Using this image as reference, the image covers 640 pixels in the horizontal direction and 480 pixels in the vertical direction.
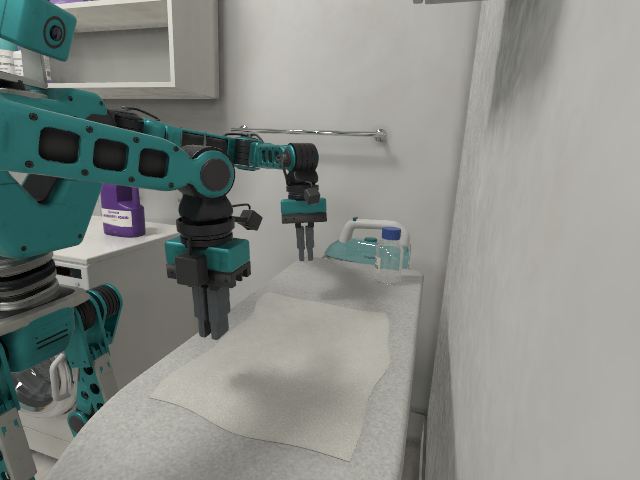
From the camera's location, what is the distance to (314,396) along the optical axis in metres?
0.494

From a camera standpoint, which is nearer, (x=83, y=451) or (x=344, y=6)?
(x=83, y=451)

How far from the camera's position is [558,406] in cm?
21.0

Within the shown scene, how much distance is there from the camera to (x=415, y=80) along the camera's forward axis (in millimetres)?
1296

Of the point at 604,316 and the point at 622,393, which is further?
the point at 604,316

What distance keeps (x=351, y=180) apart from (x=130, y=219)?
85.7cm

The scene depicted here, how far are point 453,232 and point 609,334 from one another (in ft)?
3.747

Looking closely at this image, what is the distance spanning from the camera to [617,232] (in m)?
0.167

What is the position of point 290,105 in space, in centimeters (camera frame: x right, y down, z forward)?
(-11.7, -53.3, 144.9)

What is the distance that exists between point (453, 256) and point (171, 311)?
1148 mm

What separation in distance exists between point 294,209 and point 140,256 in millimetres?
848

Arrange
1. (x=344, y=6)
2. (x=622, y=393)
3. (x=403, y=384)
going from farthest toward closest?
(x=344, y=6), (x=403, y=384), (x=622, y=393)

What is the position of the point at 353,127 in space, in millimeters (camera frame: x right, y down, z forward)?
(128, -429, 1394)

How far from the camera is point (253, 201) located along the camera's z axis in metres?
1.586

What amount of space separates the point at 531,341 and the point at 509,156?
25.0 cm

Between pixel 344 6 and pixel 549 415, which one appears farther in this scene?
pixel 344 6

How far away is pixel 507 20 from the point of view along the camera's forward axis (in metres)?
0.580

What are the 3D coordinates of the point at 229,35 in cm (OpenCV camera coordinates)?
(-36.3, -81.9, 146.4)

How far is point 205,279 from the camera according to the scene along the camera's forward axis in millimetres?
442

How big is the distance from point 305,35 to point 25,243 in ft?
3.843

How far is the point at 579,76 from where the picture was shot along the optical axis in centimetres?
23.7

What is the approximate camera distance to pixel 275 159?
32.69 inches

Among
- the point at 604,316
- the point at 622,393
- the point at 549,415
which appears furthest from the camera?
the point at 549,415
